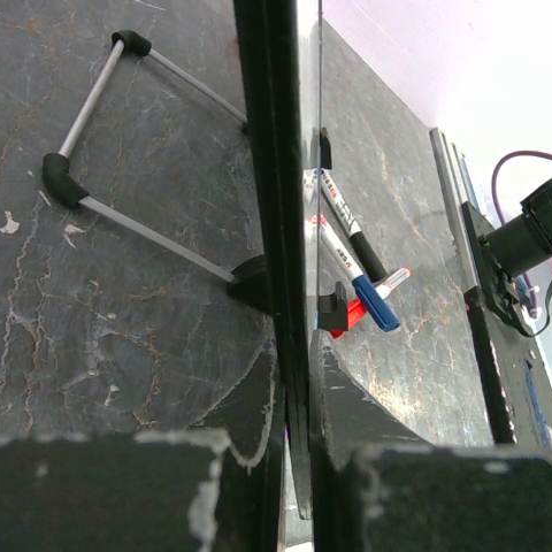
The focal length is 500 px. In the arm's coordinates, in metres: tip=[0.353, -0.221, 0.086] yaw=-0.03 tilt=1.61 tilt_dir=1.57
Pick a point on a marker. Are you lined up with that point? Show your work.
Marker: pixel (382, 315)
Going straight down, the gripper lands at: (169, 434)
Offset right in the image ≈ 0.125 m
Offset up in the image ≈ 0.114 m
Image right, in the arm's axes = (cos(yaw), sin(yaw)) = (cos(-0.03), sin(-0.03)) = (1.000, -0.030)
Image up, in the arm's axes = (-sin(yaw), cos(yaw)) = (0.030, 1.000)
Move = offset right × image right + offset up × image up = 0.125 × (1.000, -0.030) + 0.114 × (0.030, 1.000) = (0.128, 0.110) m
New position = tip + move = (0.353, -0.221) + (0.128, 0.110) = (0.481, -0.111) m
Distance to move = √(0.128² + 0.110²) = 0.169 m
Lined up (within 0.02 m)? 0.169 ≥ 0.02, so no
